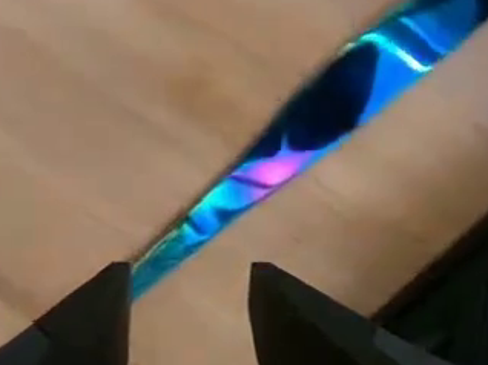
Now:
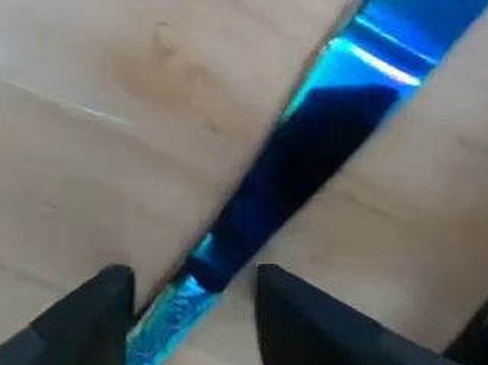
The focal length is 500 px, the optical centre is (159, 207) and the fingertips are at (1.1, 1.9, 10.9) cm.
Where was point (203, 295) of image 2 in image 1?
[196, 242]
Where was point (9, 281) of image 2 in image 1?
[67, 207]
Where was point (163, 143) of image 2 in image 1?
[183, 130]
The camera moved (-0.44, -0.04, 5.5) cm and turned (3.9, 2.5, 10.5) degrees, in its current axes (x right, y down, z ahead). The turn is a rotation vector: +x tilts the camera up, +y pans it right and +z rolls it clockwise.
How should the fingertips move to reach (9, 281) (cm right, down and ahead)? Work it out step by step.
Same point in image 1: (67, 207)
Lens distortion: small
With the camera's turn undone = (67, 207) rotated by (-3.9, -2.5, -10.5) degrees = (49, 260)
Disparity in x = 49 − 9 = 40 px
Pixels from centre = 49 − 159 = -110 px
Depth = (focal length × move right − pixels from centre × move ahead) / disparity = (500 × (-0.44) − (-110) × 5.5) / 40 = (-220 − (-605)) / 40 = 385 / 40 = 9.6 cm
Right of the camera = (x − centre x) × depth / focal length = (9 − 159) × 9.6 / 500 = -2.9 cm
Down from the camera = (y − centre y) × depth / focal length = (281 − 207) × 9.6 / 500 = 1.4 cm
From the fingertips = (right, down, depth) − fingertips = (-2.9, 1.4, 9.6) − (1.1, 1.9, 10.9) = (-4.0, -0.5, -1.3) cm
Between the fingers? maybe
